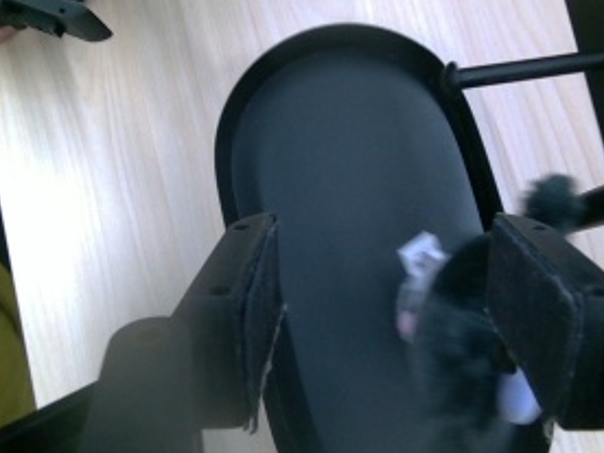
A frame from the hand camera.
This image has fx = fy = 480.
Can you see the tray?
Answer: yep
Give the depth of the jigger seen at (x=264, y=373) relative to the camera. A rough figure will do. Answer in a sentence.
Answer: The camera can't see the jigger from here.
